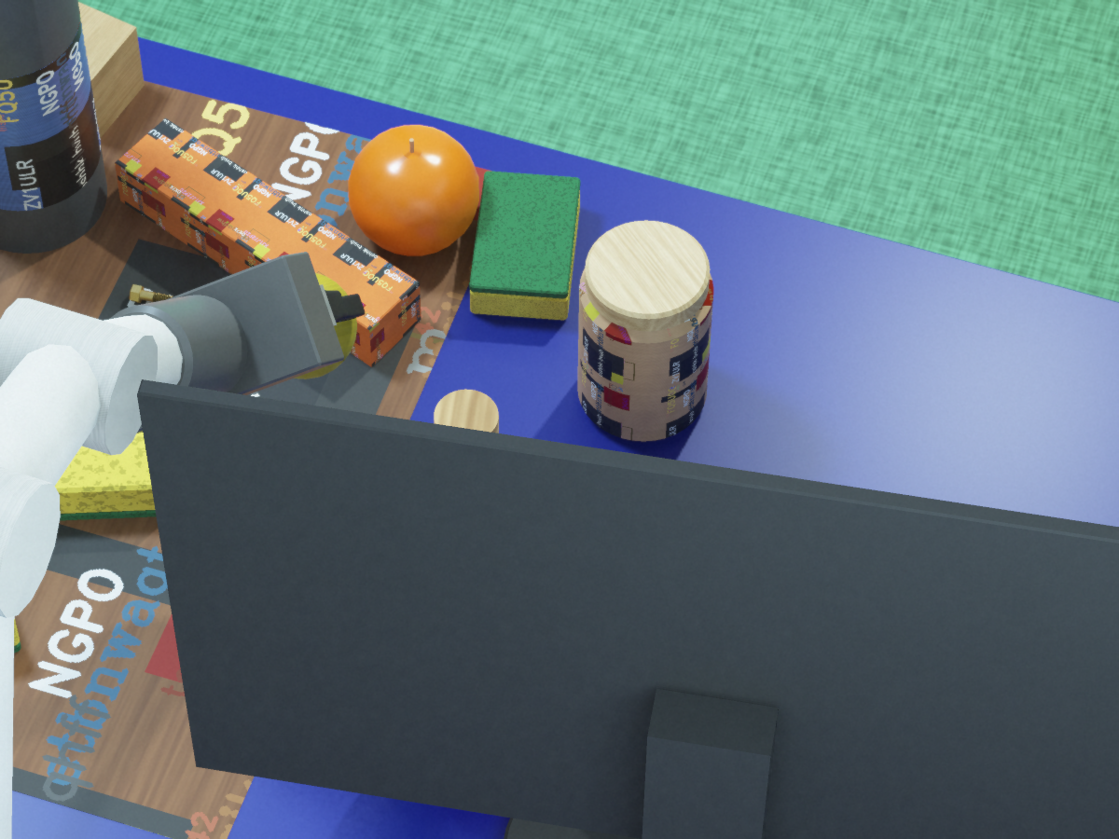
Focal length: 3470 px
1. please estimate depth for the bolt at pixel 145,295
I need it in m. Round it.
2.0 metres
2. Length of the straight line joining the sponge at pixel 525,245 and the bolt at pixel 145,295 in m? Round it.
0.2 metres
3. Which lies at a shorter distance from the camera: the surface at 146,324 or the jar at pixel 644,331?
the surface at 146,324
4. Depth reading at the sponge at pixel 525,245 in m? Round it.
2.0 metres
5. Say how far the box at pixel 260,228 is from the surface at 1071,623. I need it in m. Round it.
0.7 metres
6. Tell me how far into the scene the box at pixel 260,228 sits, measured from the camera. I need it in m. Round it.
2.0 metres
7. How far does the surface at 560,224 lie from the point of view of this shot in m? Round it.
2.0 metres
